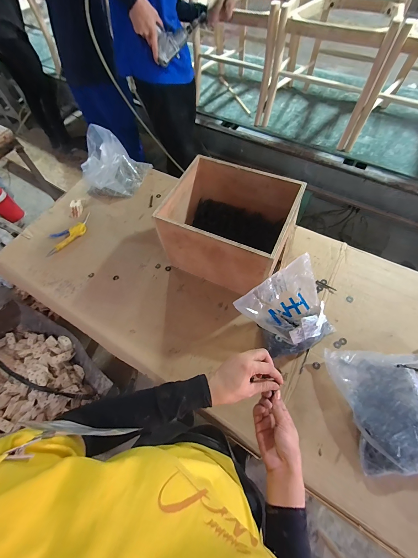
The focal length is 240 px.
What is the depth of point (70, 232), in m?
0.859
